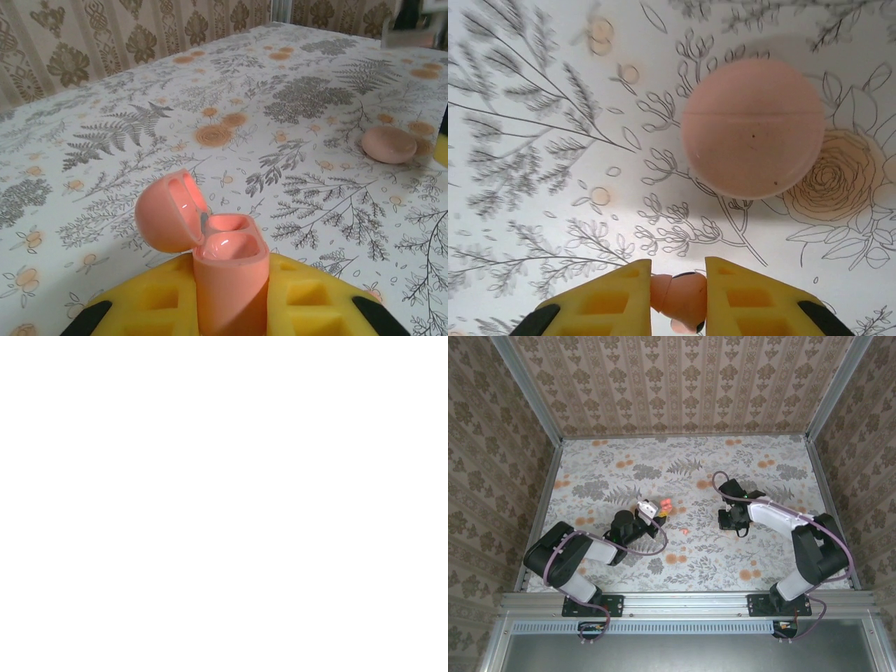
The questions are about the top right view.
Prompt: Does the pale pink disc at <750, 129> measure wider than 7 centimetres across? Return a boolean.
Response: False

Prompt: What is the distance between the pale pink disc at <750, 129> and the worktop at <532, 176>, measured point to point? No need to be exact. Spell it out.
Response: Ten centimetres

Prompt: I'm trying to tell which is farther from the camera, the worktop at <532, 176> or the pale pink disc at <750, 129>.
Response: The worktop

